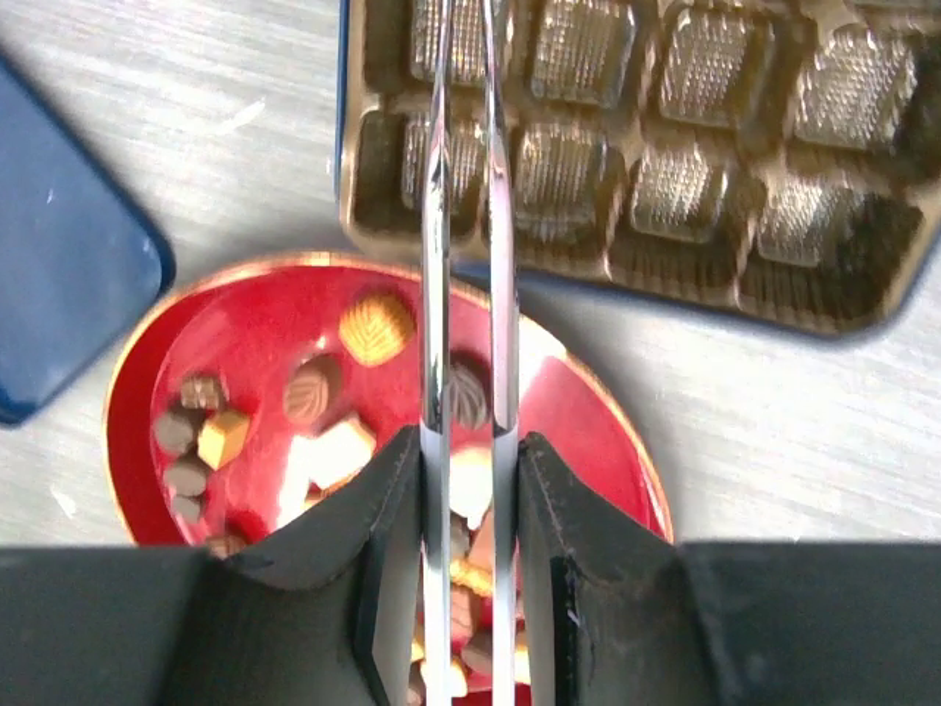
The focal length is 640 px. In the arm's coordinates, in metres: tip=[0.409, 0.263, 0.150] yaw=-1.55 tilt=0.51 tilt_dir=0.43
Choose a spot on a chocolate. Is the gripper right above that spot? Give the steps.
Chocolate: pixel (312, 389)
Going straight down, the gripper lands at: (541, 280)
Offset right in the image: about -0.105 m
Offset up in the image: about -0.056 m
Image right, in the arm's axes = (cos(yaw), sin(yaw)) = (cos(-1.55), sin(-1.55)) = (0.021, -1.000)
Image up, in the arm's axes = (-sin(yaw), cos(yaw)) = (1.000, 0.021)
Move = offset right * image right + offset up * image up = -0.105 * (0.021, -1.000) + (-0.056) * (1.000, 0.021) = (-0.058, 0.104) m
Target = tip + move = (0.409, 0.263) + (-0.058, 0.104) = (0.351, 0.367) m
Distance to move = sqrt((-0.058)^2 + 0.104^2) = 0.119 m
Lined up (within 0.02 m)? 0.119 >= 0.02, so no
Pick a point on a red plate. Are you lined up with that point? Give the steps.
Red plate: pixel (238, 327)
Going straight down, the gripper lands at: (541, 280)
Offset right in the image: about -0.149 m
Offset up in the image: about -0.033 m
Image right, in the arm's axes = (cos(yaw), sin(yaw)) = (cos(-1.55), sin(-1.55)) = (0.021, -1.000)
Image up, in the arm's axes = (-sin(yaw), cos(yaw)) = (1.000, 0.021)
Move = offset right * image right + offset up * image up = -0.149 * (0.021, -1.000) + (-0.033) * (1.000, 0.021) = (-0.036, 0.148) m
Target = tip + move = (0.409, 0.263) + (-0.036, 0.148) = (0.373, 0.411) m
Distance to move = sqrt((-0.036)^2 + 0.148^2) = 0.152 m
Lined up (within 0.02 m)? 0.152 >= 0.02, so no
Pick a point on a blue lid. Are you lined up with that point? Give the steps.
Blue lid: pixel (18, 264)
Going straight down, the gripper lands at: (541, 280)
Offset right in the image: about -0.272 m
Offset up in the image: about -0.007 m (as if seen from straight overhead; perspective puts the point's pixel above the landing spot)
Image right, in the arm's axes = (cos(yaw), sin(yaw)) = (cos(-1.55), sin(-1.55)) = (0.021, -1.000)
Image up, in the arm's axes = (-sin(yaw), cos(yaw)) = (1.000, 0.021)
Move = offset right * image right + offset up * image up = -0.272 * (0.021, -1.000) + (-0.007) * (1.000, 0.021) = (-0.013, 0.272) m
Target = tip + move = (0.409, 0.263) + (-0.013, 0.272) = (0.396, 0.535) m
Distance to move = sqrt((-0.013)^2 + 0.272^2) = 0.272 m
Lined up (within 0.02 m)? 0.272 >= 0.02, so no
